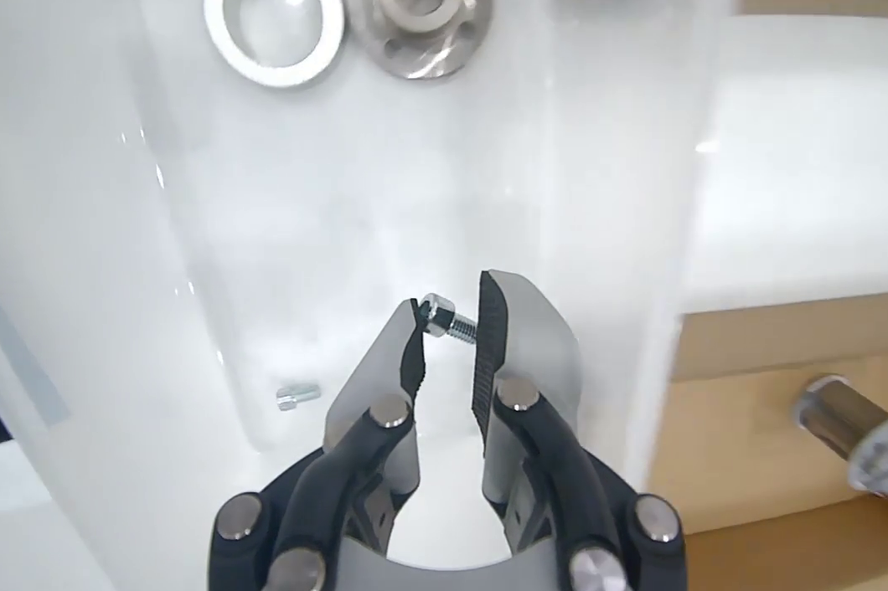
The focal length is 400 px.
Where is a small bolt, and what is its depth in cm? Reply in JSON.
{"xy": [294, 393], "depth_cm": 22.8}
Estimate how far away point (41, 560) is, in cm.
26.2
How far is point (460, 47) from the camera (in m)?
0.159
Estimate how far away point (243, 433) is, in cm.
23.3
